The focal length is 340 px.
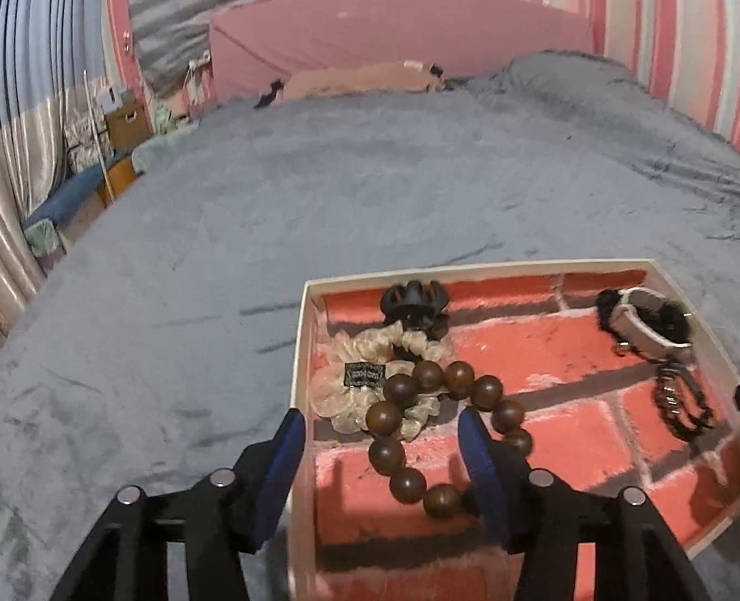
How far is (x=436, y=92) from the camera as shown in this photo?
106.8 cm

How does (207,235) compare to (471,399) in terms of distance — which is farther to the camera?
(207,235)

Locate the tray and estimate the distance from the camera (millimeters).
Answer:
(300, 381), 188 millimeters

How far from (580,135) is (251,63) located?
144.1 centimetres

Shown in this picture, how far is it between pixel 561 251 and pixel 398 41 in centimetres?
148.2

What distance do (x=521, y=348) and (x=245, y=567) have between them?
228 millimetres

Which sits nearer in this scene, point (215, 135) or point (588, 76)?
point (215, 135)

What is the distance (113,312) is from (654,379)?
1.690 feet

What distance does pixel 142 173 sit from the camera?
1.323 meters

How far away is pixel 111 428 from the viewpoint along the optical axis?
0.191m

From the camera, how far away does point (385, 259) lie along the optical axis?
316 millimetres

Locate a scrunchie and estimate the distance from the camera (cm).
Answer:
[363,370], 19.8 cm

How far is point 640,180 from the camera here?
1.569ft

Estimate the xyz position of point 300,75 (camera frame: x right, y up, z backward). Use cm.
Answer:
(-32.2, 103.3, -126.8)

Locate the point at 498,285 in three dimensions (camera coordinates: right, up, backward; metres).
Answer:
(0.102, 0.013, -0.255)

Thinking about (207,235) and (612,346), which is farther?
(207,235)

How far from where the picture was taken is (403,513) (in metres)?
0.150

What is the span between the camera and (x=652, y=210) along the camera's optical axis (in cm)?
39.1

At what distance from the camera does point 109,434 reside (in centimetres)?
18.7

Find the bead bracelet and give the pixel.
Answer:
(447, 430)
